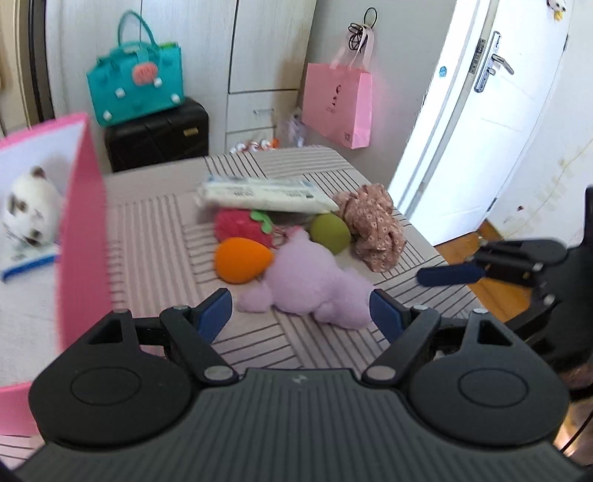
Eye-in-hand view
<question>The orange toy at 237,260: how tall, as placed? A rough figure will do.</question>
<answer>0.04 meters</answer>
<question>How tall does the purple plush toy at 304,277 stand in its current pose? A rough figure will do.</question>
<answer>0.04 meters</answer>
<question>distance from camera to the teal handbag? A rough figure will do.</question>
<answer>0.58 meters</answer>
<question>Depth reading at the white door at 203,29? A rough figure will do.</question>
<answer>0.73 meters</answer>
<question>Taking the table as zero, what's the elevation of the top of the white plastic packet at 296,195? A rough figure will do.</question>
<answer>0.05 meters</answer>
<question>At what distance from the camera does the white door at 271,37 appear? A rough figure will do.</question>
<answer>0.88 meters</answer>
